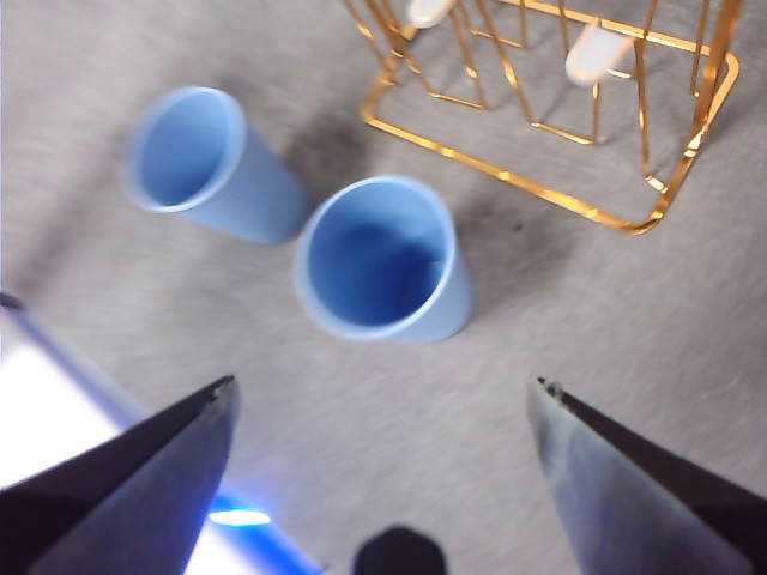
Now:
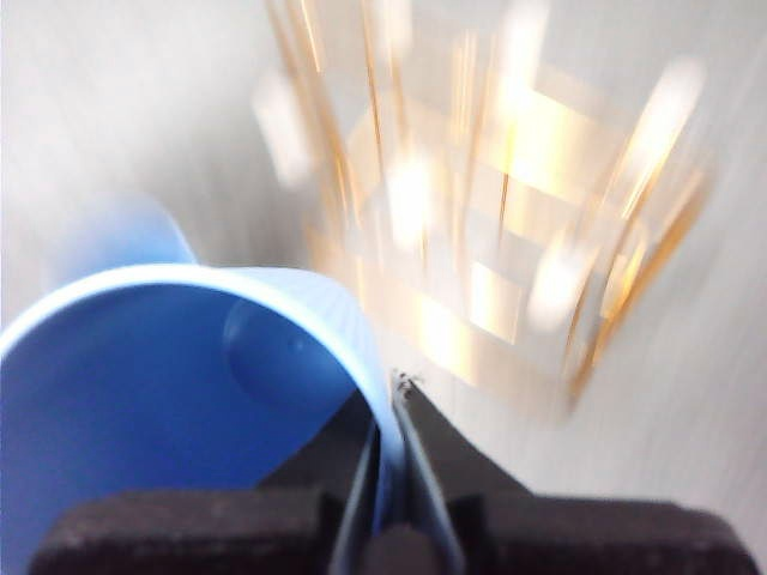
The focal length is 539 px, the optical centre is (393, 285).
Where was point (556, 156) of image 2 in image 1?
out of view
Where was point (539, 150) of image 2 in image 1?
out of view
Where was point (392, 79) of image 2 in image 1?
out of view
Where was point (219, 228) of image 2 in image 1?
[276, 113]
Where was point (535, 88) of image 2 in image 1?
out of view
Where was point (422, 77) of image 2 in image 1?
out of view
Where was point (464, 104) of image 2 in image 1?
out of view
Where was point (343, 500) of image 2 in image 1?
on the gripper
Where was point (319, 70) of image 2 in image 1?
out of view
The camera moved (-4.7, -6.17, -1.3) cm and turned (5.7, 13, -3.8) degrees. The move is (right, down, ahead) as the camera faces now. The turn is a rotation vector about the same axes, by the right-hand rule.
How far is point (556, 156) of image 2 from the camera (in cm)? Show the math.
Same point in image 1: out of view, so can't triangulate
Depth ≈ 42.7 cm
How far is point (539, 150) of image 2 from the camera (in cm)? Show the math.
Same point in image 1: out of view, so can't triangulate
Depth ≈ 43.0 cm
